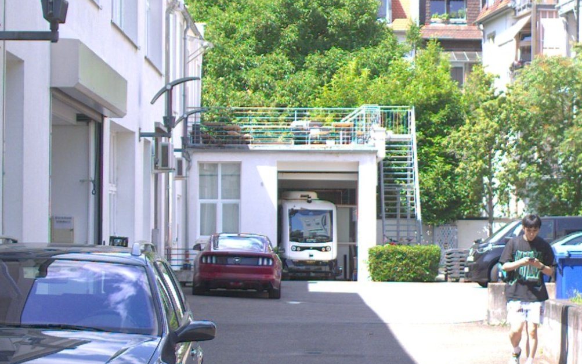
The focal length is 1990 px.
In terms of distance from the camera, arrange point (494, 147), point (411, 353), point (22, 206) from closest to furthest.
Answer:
1. point (22, 206)
2. point (411, 353)
3. point (494, 147)

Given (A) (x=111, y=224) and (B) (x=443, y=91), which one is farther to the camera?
(B) (x=443, y=91)

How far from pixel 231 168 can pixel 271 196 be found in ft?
5.21

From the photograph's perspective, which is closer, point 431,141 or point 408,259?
point 408,259

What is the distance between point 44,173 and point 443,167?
49237mm

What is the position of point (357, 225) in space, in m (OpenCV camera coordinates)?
(2.15, 1.39, 63.90)

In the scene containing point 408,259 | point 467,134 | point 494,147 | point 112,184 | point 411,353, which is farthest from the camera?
point 467,134

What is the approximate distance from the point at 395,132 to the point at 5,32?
136 ft

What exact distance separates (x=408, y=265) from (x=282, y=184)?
4789 millimetres

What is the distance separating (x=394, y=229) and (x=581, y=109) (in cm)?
781

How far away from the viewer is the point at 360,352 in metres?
26.0

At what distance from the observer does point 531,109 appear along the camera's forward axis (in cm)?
6493

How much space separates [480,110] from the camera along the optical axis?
234ft

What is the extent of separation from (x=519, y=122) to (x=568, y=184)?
2.78 meters

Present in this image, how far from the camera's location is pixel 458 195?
69.6 m

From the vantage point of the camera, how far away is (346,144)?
6958 cm

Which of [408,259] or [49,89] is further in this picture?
[408,259]

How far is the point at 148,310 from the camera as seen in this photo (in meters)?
13.7

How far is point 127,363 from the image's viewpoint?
1082cm

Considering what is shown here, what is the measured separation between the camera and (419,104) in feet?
232

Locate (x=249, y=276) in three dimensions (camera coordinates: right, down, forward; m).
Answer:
(-0.88, 1.98, 41.97)

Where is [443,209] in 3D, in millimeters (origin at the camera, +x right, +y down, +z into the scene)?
(5367, 982, 69956)

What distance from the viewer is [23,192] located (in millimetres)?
21236
